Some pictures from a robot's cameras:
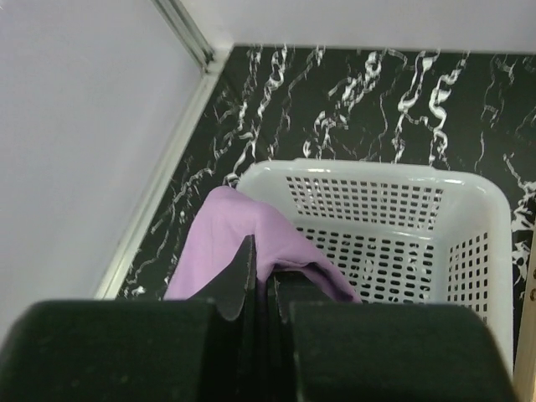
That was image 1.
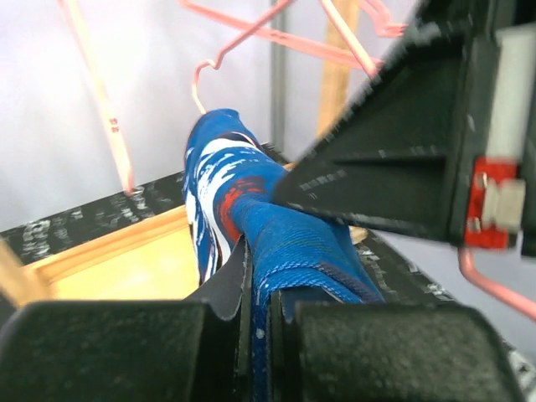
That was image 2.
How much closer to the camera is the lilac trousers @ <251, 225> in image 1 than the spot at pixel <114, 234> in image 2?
0.460 meters
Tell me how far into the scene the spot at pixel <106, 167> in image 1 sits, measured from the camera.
0.536 meters
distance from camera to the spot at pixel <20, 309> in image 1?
0.467 meters
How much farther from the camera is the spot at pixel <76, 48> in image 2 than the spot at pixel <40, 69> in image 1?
0.151 meters
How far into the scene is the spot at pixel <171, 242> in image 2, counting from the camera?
0.640 meters
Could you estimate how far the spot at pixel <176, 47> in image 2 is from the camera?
0.653 meters
